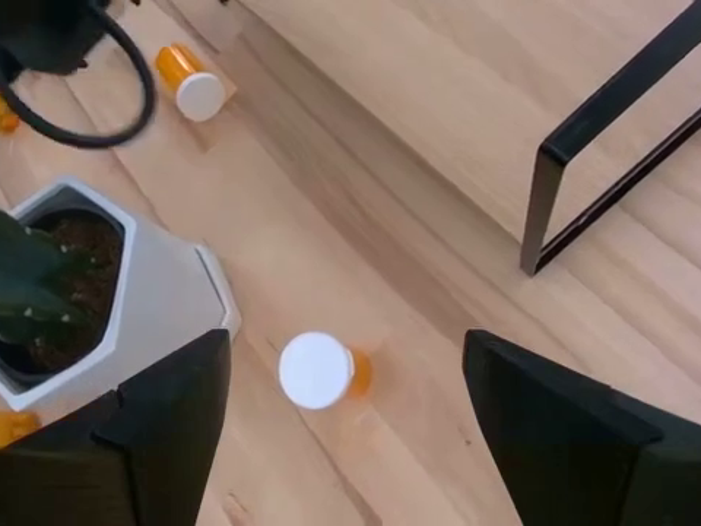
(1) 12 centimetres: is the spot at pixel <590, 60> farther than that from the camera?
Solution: Yes.
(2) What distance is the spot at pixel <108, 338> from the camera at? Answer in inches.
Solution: Approx. 9.6 inches.
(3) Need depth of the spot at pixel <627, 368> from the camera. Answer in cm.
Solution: Approx. 30.0 centimetres.
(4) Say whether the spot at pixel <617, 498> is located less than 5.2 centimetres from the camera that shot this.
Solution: No.
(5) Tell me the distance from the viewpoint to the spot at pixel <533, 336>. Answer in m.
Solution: Approx. 0.318 metres.
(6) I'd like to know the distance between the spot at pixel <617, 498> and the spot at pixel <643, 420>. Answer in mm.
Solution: Approx. 11 millimetres.
